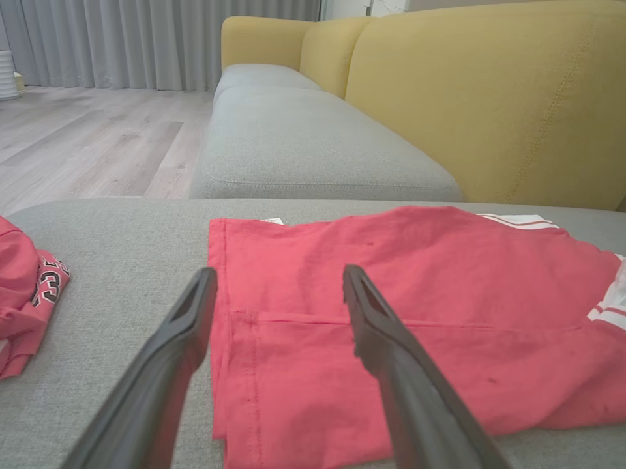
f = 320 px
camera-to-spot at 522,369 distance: 0.209 meters
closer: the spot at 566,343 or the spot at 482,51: The spot at 566,343
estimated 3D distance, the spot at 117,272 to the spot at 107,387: 0.116 meters
